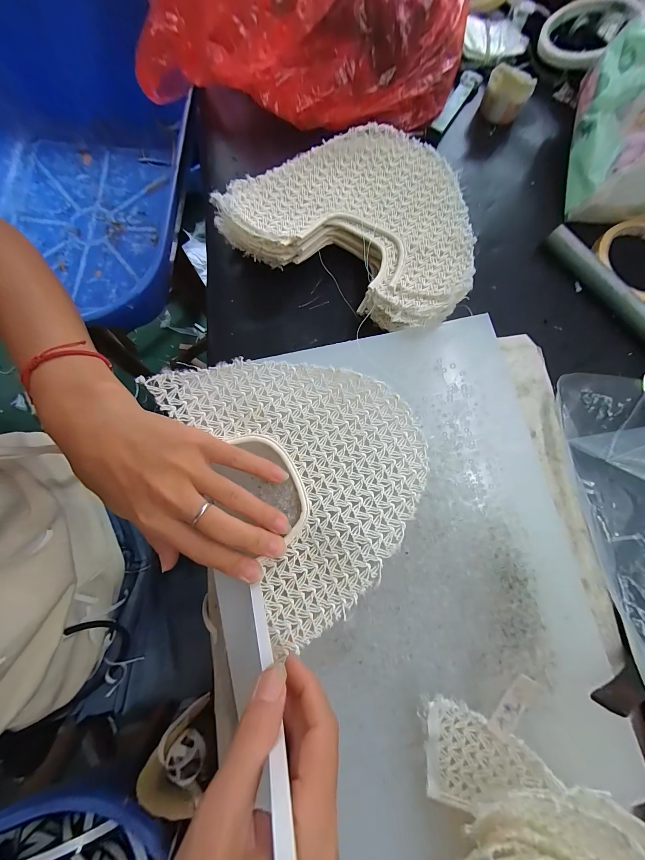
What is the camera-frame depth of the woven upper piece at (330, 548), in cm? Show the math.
Edge pixels: (166, 370), (303, 649)
True size across the view ≈ 22.7 cm
Size in the image = √((303 - 166)² + (649 - 370)²) = 311 px
Focal length ≈ 300 px
Distance from the camera = focal length · true size / size in the image = 300 · 22.7 / 311 = 21.9 cm
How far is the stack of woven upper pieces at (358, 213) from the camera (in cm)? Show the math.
Edge pixels: (216, 228), (472, 228)
True size across the view ≈ 24.3 cm
Size in the image = 472 - 216 = 256 px
Distance from the camera = focal length · true size / size in the image = 300 · 24.3 / 256 = 28.5 cm
